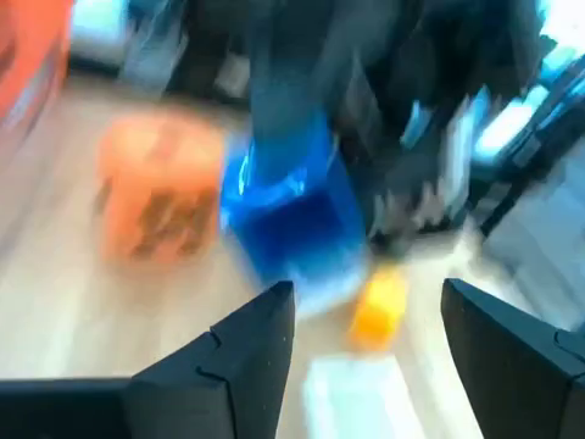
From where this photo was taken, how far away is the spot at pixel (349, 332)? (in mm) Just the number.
301
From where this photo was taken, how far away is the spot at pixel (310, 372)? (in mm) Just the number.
246
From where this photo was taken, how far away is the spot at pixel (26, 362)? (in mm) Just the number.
217
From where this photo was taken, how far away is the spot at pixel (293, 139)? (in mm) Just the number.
113
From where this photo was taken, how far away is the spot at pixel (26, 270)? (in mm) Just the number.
255
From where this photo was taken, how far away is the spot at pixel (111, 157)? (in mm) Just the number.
258
